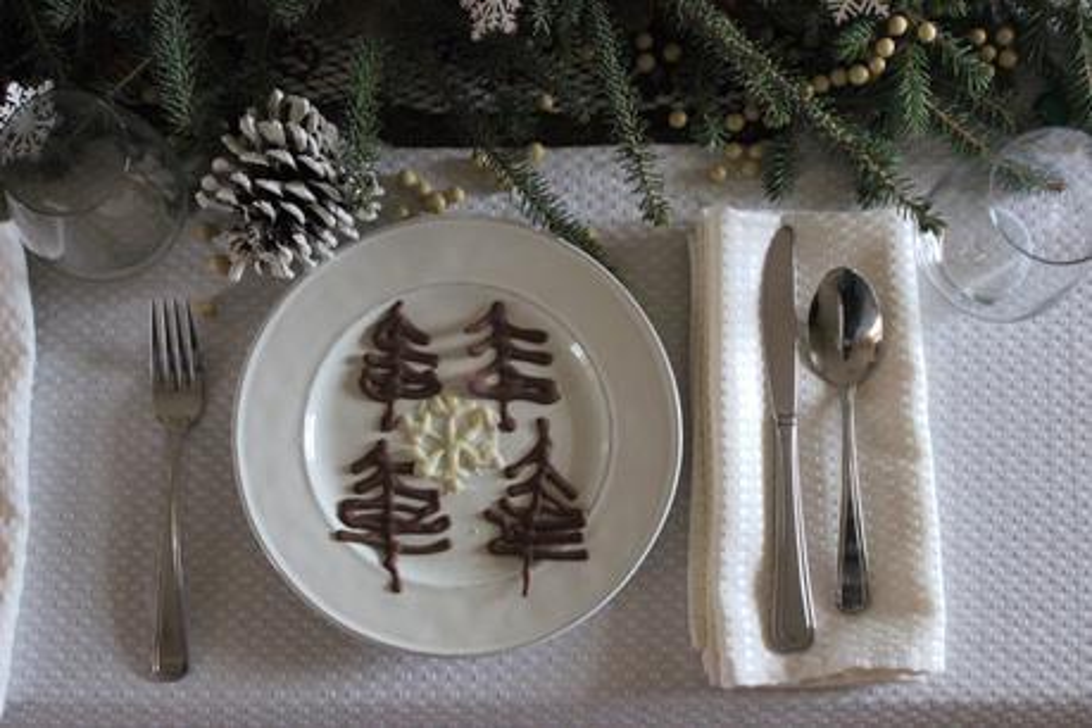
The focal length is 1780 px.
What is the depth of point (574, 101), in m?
0.995
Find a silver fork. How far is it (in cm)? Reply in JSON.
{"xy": [174, 419], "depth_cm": 96.7}
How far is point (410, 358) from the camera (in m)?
0.968
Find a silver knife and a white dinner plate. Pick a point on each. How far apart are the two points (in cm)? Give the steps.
Silver knife: at (786, 450), depth ≈ 95.4 cm
White dinner plate: at (339, 429), depth ≈ 96.5 cm
Difference in the image plane ≈ 24.1 cm
Depth difference = 96.5 - 95.4 = 1.1 cm
Distance = √(difference in the image plane² + depth difference²) = √(24.1² + 1.1²) = 24.1 cm
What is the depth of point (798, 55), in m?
1.006
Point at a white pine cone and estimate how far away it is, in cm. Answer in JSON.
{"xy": [281, 189], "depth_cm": 92.3}
